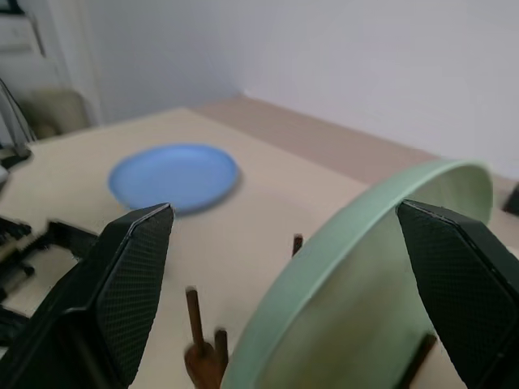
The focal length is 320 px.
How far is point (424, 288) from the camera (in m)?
0.086
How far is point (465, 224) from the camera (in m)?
0.074
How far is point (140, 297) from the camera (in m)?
0.074
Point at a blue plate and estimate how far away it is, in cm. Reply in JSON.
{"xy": [143, 180], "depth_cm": 49.5}
